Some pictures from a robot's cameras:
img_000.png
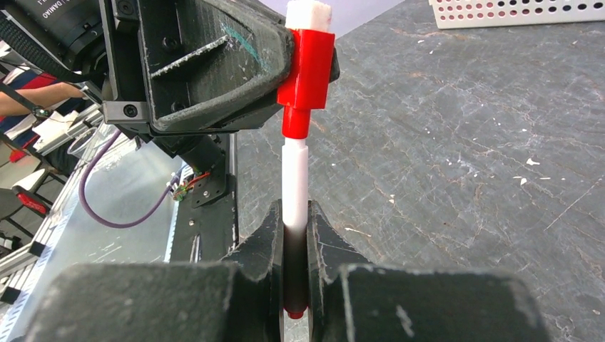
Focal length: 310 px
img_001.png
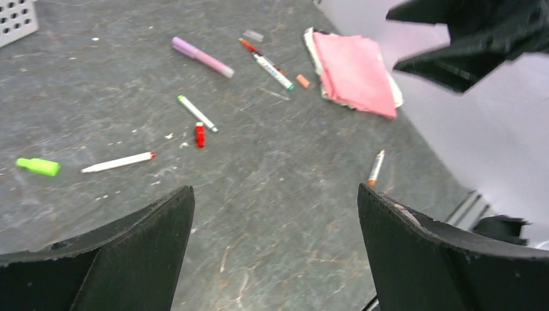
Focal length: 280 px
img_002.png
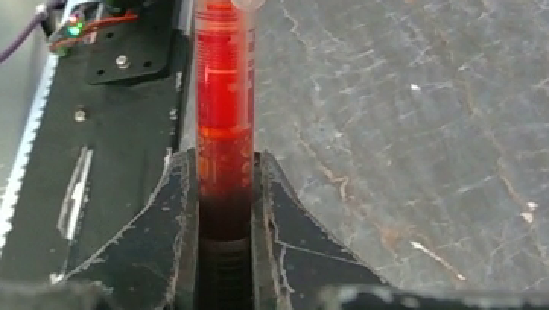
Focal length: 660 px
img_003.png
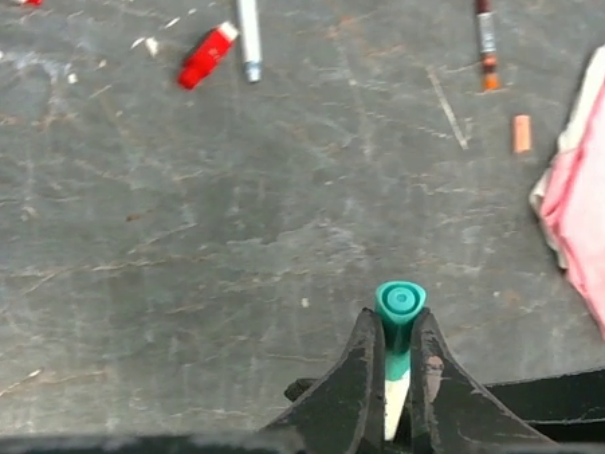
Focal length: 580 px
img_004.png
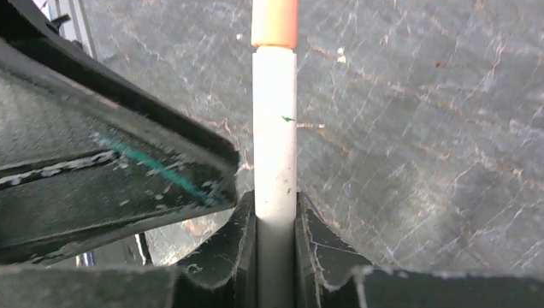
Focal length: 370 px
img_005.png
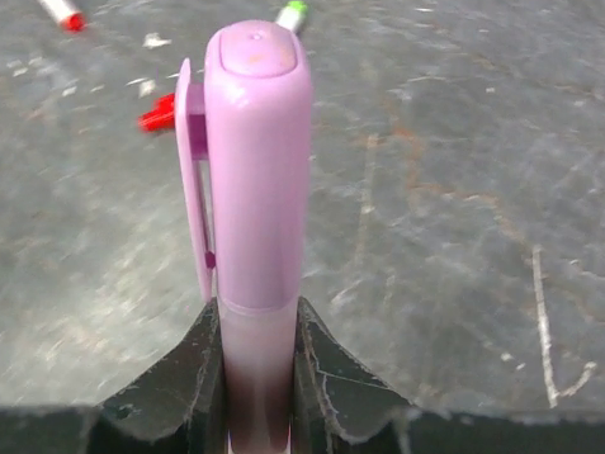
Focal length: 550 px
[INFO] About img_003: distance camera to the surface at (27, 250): 271 millimeters
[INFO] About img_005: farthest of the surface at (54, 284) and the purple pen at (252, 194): the surface at (54, 284)
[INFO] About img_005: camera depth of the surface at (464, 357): 245 millimeters
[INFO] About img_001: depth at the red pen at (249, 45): 586 millimeters
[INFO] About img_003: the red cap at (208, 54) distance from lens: 306 millimeters
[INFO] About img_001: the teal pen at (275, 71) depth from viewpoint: 577 millimeters
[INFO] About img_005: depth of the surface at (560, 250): 249 millimeters
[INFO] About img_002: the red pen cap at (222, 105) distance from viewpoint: 104 millimeters
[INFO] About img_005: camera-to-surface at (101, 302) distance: 262 millimeters
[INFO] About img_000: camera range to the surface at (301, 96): 94 millimeters
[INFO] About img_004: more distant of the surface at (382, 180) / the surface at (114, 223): the surface at (382, 180)
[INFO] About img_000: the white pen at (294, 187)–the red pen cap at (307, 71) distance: 38 millimeters
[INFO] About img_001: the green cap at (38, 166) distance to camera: 306 millimeters
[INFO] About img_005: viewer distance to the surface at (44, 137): 277 millimeters
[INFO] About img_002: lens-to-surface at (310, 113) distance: 439 millimeters
